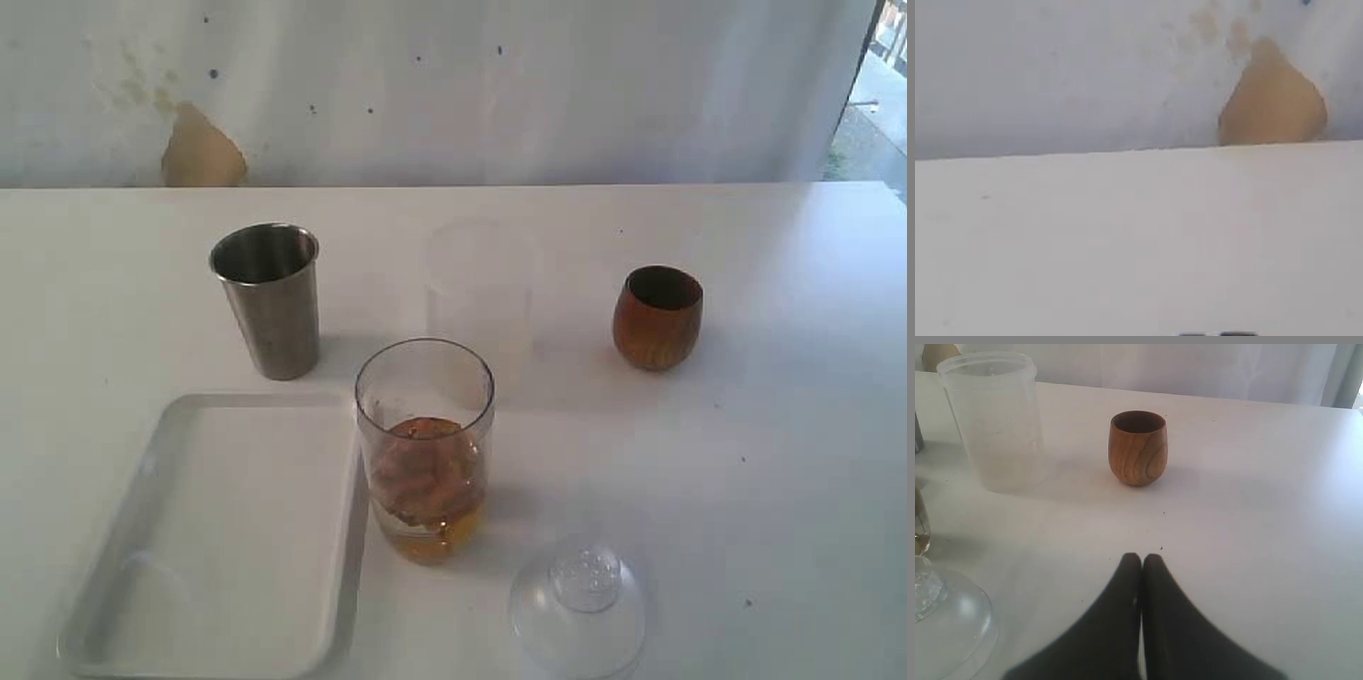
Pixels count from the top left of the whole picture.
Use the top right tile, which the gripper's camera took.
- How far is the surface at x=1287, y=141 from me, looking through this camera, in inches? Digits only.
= 30.1
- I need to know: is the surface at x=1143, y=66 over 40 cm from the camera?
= Yes.
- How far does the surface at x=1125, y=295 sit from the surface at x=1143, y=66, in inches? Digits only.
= 12.4
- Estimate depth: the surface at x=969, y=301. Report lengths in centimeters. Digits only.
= 52.3
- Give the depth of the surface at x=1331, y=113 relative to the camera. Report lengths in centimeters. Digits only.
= 74.8
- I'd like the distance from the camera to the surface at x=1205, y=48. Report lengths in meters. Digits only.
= 0.742
